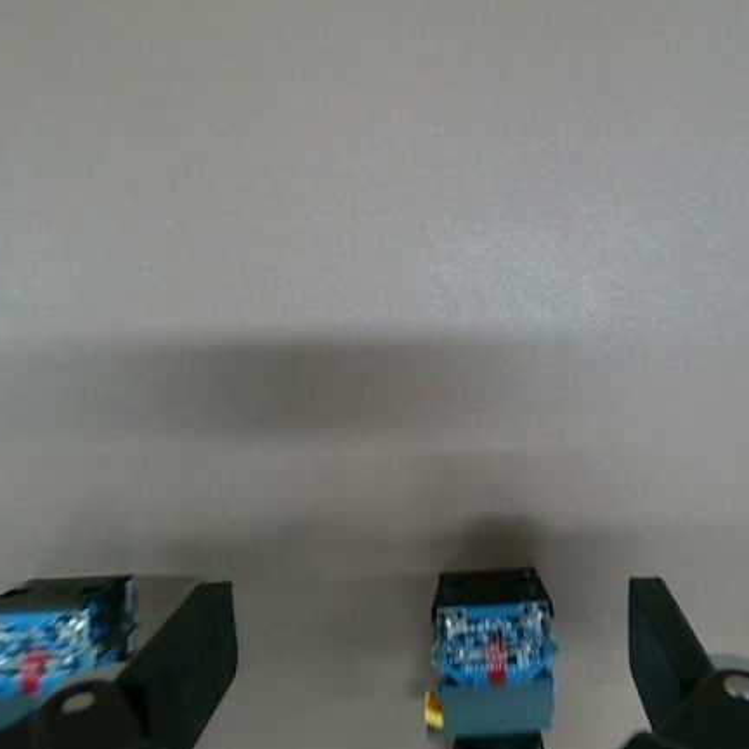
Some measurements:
Does the extended centerline of the gripper come within 0.92 inches of the yellow button at (434, 711)? Yes or no? Answer: No
